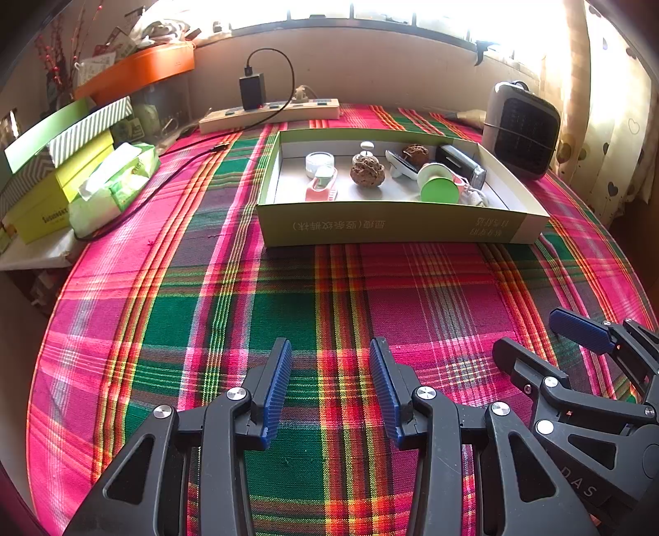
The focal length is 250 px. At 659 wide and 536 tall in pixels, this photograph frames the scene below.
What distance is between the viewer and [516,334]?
0.127 metres

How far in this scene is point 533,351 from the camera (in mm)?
119

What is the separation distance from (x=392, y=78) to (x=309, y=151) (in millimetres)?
392

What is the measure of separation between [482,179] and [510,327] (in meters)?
0.161

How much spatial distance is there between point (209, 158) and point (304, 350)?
28.7cm

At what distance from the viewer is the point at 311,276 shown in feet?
0.512

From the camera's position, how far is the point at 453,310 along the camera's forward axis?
0.141 metres

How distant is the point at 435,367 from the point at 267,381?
0.085 metres

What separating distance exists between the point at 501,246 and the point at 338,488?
20.5 cm

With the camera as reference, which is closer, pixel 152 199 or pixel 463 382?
pixel 463 382

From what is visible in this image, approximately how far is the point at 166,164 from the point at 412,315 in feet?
1.208

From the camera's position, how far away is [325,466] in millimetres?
91

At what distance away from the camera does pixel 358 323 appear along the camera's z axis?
5.37 inches

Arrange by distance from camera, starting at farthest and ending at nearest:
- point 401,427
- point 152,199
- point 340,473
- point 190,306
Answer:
point 152,199
point 190,306
point 340,473
point 401,427

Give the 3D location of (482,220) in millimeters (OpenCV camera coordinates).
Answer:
(111, -43, 157)

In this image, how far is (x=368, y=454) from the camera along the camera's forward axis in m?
0.094

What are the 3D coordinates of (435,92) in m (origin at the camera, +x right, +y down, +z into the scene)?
(0.246, -0.435, 0.430)

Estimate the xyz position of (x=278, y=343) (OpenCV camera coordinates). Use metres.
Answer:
(-0.023, 0.029, 0.113)

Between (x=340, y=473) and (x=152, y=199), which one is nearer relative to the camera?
(x=340, y=473)

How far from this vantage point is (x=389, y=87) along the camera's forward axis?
0.436 metres

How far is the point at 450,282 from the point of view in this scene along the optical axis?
15.4 centimetres

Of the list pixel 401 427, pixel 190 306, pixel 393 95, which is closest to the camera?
pixel 401 427

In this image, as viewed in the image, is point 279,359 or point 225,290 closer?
point 279,359
